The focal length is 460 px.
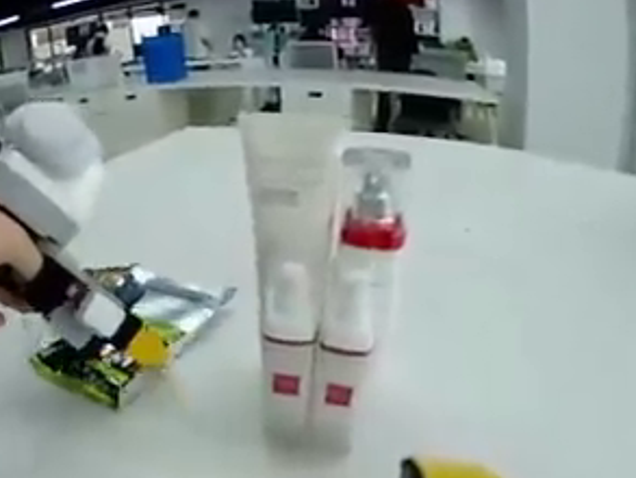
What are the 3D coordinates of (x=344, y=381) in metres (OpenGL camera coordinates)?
(0.016, -0.074, -0.235)

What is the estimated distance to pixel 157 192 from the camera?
0.698m

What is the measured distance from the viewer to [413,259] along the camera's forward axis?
50.7 centimetres

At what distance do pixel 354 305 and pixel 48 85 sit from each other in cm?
356.6

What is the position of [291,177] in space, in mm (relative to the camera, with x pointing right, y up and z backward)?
(-14, 35, -256)

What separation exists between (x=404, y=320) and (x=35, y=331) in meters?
0.335

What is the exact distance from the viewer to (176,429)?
268 millimetres

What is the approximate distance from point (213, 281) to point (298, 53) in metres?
3.561

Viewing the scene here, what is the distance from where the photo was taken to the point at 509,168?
0.904 m

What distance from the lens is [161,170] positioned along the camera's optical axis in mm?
821

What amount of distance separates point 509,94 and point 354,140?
211.6 cm

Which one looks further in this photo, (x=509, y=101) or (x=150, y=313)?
(x=509, y=101)

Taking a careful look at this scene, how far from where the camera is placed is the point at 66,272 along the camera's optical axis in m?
0.233

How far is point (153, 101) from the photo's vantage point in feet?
8.417

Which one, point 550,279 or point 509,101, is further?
point 509,101

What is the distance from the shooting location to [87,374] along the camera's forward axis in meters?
0.283

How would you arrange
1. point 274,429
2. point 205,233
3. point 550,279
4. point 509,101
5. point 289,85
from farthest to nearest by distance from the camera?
point 509,101
point 289,85
point 205,233
point 550,279
point 274,429
